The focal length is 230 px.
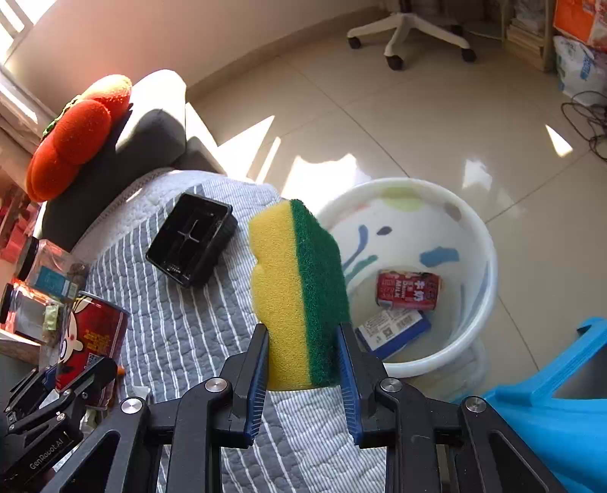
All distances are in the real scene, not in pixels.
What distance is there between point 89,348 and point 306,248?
171 millimetres

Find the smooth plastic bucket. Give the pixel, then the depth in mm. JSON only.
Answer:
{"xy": [474, 235], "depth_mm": 184}

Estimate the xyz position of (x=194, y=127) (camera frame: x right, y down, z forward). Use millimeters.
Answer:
(-288, -357, 596)

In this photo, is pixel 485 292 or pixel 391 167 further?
pixel 391 167

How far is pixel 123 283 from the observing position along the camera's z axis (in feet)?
1.277

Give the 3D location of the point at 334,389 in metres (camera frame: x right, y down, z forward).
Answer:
(0.034, 0.127, 0.218)

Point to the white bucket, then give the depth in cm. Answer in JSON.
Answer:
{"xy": [489, 266], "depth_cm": 16.1}

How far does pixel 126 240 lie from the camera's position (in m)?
0.431

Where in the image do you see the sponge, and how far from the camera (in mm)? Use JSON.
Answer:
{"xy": [300, 296], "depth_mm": 90}

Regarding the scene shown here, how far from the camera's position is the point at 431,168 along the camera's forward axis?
1.934 ft

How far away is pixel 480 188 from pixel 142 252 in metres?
0.768

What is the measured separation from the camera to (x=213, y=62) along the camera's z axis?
1.057 meters

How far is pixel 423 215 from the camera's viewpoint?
0.789ft

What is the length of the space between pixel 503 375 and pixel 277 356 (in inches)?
19.65

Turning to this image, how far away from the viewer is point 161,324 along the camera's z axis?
316 millimetres

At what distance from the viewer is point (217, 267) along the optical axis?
1.030 feet

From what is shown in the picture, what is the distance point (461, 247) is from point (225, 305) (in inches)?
10.51

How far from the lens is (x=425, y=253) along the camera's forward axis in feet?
0.894

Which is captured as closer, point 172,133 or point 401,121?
point 172,133

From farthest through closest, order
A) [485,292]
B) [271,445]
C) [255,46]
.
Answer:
[255,46]
[271,445]
[485,292]

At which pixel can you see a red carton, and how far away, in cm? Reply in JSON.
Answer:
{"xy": [408, 290], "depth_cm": 29.3}
